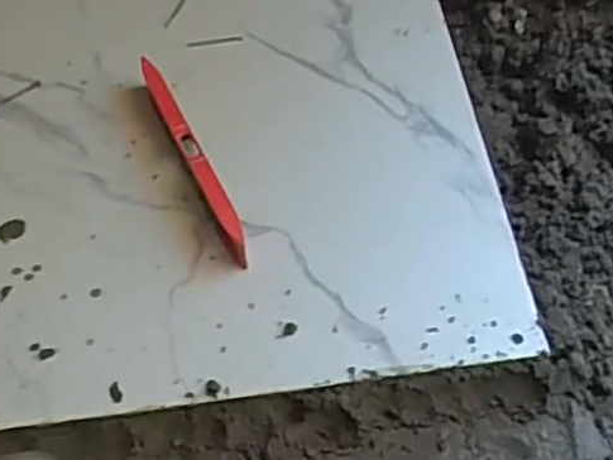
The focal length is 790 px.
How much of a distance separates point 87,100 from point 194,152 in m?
0.152

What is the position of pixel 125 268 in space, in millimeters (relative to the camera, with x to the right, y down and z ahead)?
(-149, 32, 656)

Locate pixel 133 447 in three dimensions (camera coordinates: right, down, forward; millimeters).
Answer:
(-127, 160, 583)

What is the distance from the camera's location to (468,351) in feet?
1.985

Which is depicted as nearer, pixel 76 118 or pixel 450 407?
pixel 450 407

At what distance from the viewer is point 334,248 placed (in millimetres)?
659

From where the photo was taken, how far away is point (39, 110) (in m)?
0.750

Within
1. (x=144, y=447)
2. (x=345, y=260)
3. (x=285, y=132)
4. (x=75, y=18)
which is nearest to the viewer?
(x=144, y=447)

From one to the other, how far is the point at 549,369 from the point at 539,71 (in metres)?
0.306

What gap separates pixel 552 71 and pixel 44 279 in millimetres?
497

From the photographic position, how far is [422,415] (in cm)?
58.9

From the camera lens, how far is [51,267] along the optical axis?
0.656m

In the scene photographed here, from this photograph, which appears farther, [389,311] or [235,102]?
[235,102]

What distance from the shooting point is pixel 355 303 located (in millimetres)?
629

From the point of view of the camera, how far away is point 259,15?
79.8 centimetres

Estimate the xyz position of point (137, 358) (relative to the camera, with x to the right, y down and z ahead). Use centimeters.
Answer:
(-13.0, 9.9, 61.1)

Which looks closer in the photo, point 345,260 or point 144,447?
point 144,447

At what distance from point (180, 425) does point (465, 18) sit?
1.635 feet

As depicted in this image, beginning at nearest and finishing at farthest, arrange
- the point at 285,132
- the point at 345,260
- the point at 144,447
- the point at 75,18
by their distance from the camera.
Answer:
the point at 144,447, the point at 345,260, the point at 285,132, the point at 75,18

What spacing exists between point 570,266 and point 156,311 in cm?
34.1

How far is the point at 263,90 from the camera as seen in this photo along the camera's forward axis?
757mm

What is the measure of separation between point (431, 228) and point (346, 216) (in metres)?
0.072

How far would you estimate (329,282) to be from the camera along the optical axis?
640mm
